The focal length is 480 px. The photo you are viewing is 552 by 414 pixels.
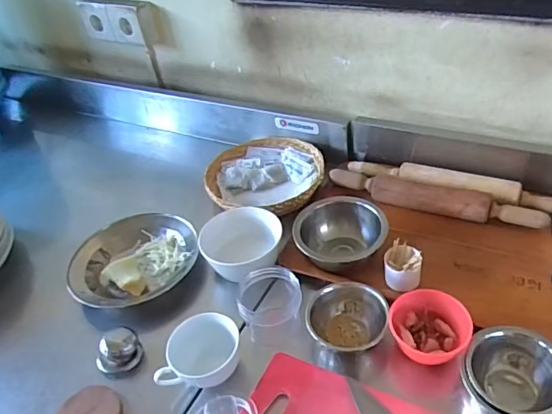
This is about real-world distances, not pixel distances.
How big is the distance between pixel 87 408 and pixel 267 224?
0.379 m

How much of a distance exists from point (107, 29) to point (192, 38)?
0.229m

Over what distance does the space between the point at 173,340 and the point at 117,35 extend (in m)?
0.828

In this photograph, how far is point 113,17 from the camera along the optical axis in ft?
3.727

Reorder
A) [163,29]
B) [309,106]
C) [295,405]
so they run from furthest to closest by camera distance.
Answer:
[163,29]
[309,106]
[295,405]

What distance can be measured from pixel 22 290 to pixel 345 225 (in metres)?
0.636

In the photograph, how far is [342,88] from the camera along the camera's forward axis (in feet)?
3.155

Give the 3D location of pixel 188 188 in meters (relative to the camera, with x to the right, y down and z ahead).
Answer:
(-0.229, -0.049, 1.280)

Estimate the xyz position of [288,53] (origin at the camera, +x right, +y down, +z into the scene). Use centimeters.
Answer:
(2.5, -31.1, 97.4)

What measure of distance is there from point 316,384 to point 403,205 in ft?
1.117

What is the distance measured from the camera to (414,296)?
66.0 centimetres

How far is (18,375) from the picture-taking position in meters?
0.723

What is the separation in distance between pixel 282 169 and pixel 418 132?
0.278m

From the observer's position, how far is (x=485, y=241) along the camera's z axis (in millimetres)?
789

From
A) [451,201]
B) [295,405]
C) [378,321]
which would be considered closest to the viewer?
[295,405]

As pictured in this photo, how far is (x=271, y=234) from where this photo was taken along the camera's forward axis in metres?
0.828

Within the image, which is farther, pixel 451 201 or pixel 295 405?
pixel 451 201

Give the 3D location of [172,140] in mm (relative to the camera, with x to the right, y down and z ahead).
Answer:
(-266, -171, 1265)

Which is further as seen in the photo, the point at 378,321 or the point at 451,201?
the point at 451,201

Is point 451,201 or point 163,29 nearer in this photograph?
point 451,201

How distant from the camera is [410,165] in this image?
880mm

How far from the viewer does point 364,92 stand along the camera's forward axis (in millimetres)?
941

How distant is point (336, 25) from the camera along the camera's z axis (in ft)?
2.893
